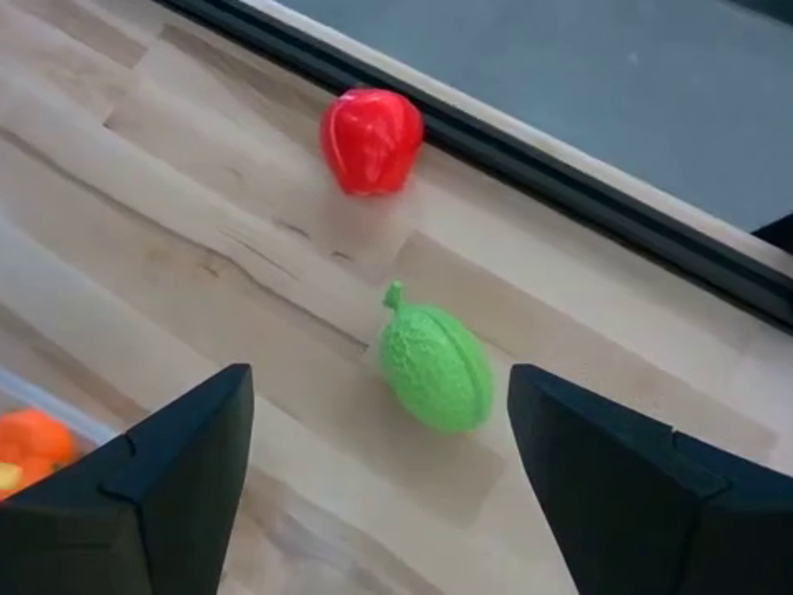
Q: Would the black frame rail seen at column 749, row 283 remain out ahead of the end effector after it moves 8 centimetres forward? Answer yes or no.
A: Yes
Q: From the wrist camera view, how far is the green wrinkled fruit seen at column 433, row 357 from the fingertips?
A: Estimated at 0.157 metres.
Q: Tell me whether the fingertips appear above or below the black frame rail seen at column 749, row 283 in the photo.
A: The fingertips appear below the black frame rail seen at column 749, row 283 in the photo.
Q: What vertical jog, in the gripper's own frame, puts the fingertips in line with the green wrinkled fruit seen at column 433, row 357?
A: It's 0.065 metres down.
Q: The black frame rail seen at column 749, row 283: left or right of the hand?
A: Right.
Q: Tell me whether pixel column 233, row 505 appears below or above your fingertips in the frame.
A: Pixel column 233, row 505 appears below the fingertips in the frame.
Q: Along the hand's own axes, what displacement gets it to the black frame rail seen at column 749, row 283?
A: You'd move 0.204 metres right, 0.038 metres down and 0.173 metres forward.
